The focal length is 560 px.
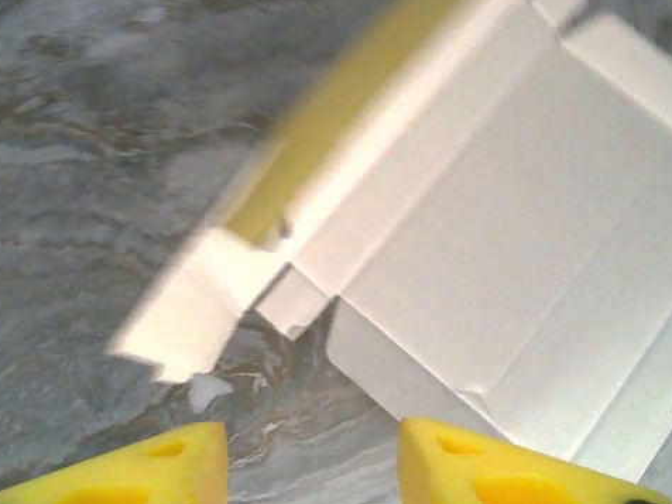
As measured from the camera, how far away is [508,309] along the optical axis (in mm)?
290

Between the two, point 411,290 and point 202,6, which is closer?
point 411,290

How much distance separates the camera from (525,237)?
301mm

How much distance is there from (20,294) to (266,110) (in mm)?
171

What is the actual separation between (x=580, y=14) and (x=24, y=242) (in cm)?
35.5

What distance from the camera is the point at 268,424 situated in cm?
27.2

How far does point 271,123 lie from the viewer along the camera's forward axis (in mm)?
320

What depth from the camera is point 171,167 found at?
1.021ft

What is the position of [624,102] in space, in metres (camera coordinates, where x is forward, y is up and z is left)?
(0.325, 0.086, -0.166)

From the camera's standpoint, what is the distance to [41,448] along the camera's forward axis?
26.7cm

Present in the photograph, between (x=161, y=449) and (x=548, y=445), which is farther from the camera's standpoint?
(x=548, y=445)

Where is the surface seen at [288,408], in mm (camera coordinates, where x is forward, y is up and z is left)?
(274, -77, 24)

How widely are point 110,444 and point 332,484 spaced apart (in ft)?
0.363

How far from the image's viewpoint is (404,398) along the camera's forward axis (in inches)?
10.88

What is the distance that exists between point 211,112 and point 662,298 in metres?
0.265

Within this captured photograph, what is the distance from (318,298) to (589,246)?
0.146m

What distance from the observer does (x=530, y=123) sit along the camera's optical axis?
32.1cm

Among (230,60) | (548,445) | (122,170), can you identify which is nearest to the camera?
(548,445)

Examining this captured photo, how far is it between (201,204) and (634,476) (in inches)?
10.00

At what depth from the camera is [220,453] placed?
8.7 cm

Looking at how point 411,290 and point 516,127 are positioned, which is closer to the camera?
point 411,290

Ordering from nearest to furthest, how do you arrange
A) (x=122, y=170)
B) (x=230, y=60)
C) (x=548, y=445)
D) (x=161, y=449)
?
(x=161, y=449), (x=548, y=445), (x=122, y=170), (x=230, y=60)

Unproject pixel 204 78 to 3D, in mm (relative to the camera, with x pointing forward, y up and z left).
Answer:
(329, 105, 80)
